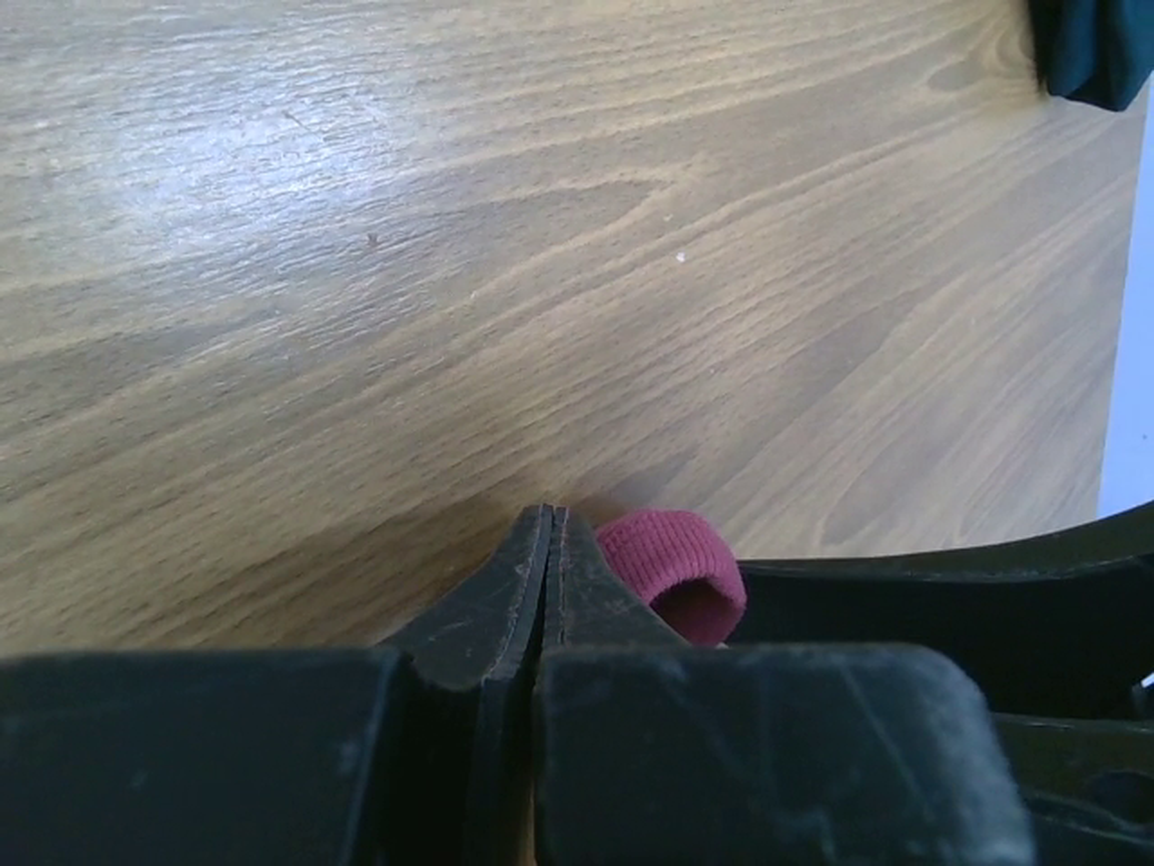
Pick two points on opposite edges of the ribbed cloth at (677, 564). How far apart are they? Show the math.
Actual size ≈ 3.4 cm
Opposite edges: (627, 514), (737, 623)
Apparent size = √((737 − 627)² + (623 − 514)²) = 155 px
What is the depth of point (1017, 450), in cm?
38.5
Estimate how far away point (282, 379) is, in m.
0.122
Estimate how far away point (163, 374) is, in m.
0.110
